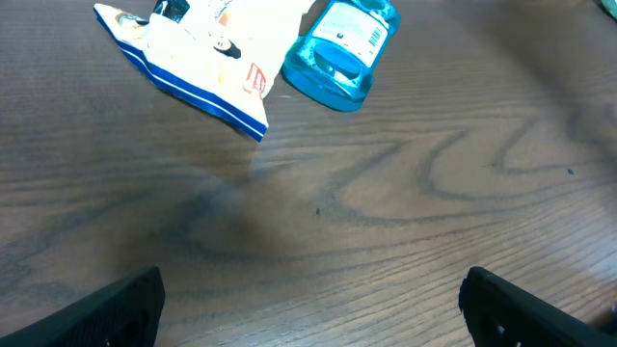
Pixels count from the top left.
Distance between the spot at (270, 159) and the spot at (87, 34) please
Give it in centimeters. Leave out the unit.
16.9
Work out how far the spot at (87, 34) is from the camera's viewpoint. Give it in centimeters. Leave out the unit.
23.6
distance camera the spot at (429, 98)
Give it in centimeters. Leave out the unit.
32.1
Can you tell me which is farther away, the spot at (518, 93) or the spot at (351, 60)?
spot at (518, 93)
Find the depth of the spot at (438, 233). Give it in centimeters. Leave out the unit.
26.3
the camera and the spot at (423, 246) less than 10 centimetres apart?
No
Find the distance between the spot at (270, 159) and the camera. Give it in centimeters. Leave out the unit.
24.3
